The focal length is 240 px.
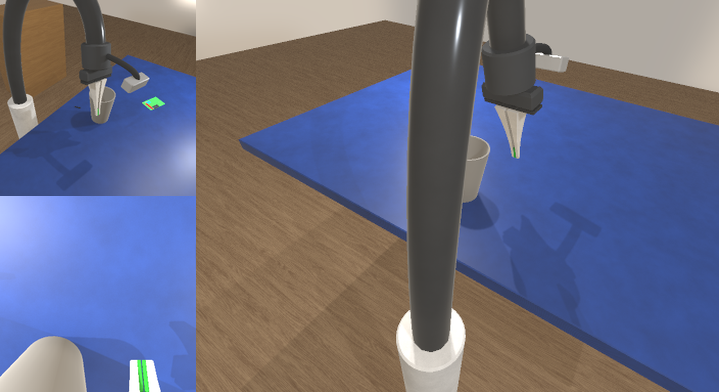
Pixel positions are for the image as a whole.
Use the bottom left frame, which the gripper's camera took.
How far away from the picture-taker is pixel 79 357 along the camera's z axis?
0.245 meters

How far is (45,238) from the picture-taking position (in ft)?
0.759

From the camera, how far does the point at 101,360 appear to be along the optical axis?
263 millimetres

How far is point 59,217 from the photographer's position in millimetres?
227

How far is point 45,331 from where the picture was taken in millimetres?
255

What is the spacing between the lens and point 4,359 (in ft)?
0.858

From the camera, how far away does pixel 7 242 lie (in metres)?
0.233
